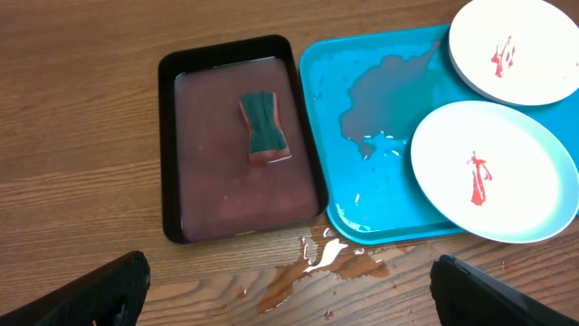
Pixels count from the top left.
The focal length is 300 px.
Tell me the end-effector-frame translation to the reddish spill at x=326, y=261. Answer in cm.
The fingertips will meet the reddish spill at x=326, y=261 after a gripper-frame move of 4.1 cm right, 17.7 cm down and 18.4 cm forward.
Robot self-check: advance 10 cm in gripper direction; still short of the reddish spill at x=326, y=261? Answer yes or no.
yes
